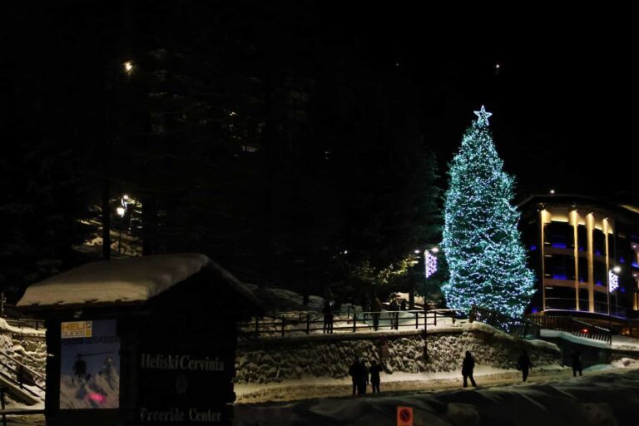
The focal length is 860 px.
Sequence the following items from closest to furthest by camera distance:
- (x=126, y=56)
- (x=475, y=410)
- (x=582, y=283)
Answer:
(x=475, y=410) → (x=126, y=56) → (x=582, y=283)

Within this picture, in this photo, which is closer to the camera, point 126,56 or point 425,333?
point 126,56

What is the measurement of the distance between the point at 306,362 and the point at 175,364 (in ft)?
69.4

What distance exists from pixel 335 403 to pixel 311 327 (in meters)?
21.6

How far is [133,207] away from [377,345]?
41.8 feet

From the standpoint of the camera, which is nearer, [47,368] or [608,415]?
[47,368]

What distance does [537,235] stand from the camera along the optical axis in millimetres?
68938

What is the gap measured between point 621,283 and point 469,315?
40.4 m

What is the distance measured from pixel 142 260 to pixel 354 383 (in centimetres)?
1742

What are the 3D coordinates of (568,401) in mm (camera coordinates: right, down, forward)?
(6028, 4559, 20719)

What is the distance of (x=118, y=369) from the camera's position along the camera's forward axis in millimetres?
14227

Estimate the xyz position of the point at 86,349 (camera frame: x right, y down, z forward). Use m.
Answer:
(-3.96, 2.32, 14.54)

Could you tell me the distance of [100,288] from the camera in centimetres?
1420

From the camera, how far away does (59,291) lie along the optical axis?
47.1 feet

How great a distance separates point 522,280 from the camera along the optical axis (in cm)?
5078

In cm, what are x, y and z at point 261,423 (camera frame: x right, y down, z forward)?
(-115, 418, 1697)

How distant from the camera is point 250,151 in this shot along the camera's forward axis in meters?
40.3

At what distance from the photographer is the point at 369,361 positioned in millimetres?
37188

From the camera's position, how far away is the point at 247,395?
3244cm

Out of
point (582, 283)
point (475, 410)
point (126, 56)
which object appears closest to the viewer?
point (475, 410)

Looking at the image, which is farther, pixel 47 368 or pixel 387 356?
pixel 387 356

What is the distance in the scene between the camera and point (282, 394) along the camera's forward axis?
3331cm

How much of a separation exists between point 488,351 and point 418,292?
1833cm
